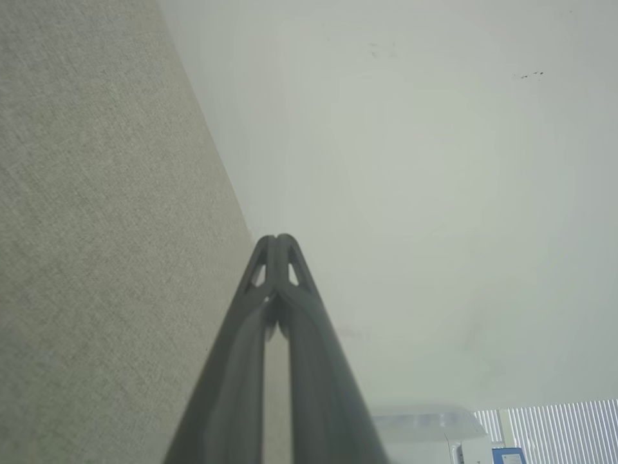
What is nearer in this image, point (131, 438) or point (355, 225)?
point (131, 438)

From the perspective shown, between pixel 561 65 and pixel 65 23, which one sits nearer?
pixel 65 23

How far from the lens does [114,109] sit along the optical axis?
20.3 centimetres

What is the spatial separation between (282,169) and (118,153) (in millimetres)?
442

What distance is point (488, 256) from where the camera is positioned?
767 mm

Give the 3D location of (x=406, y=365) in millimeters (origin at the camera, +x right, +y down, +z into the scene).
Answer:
(312, 425, 1030)

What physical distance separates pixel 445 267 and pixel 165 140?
0.718 m

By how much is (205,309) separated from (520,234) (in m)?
0.729

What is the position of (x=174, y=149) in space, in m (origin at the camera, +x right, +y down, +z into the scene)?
(-0.122, -0.075, 0.274)

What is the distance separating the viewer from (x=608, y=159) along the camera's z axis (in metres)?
0.622

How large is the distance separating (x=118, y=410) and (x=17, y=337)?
8.0 cm

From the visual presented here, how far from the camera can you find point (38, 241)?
143 mm

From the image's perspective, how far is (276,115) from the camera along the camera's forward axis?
56.7 cm

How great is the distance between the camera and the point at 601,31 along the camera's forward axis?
0.493 meters

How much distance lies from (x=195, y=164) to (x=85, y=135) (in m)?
0.134

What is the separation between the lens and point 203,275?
0.289 meters

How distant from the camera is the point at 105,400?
0.566ft

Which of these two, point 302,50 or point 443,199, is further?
point 443,199

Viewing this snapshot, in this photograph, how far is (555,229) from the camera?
72.0 centimetres

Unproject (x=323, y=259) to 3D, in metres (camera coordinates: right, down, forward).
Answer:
(0.035, 0.066, 0.773)

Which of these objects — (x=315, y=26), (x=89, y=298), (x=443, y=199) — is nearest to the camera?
(x=89, y=298)

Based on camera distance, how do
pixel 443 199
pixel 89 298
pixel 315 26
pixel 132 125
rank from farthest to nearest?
pixel 443 199 → pixel 315 26 → pixel 132 125 → pixel 89 298

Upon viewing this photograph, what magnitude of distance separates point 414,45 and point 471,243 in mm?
454
